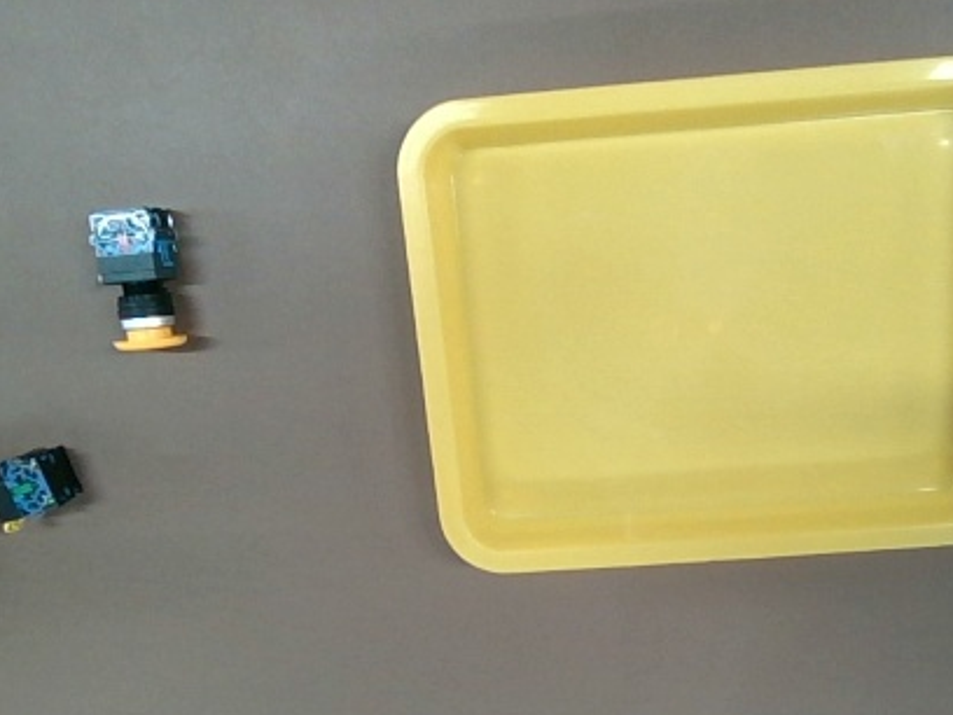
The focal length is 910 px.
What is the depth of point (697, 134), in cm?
48.8
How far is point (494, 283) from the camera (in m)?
0.51
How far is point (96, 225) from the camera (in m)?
0.49
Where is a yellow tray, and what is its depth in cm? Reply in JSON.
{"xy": [725, 307], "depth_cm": 51.2}
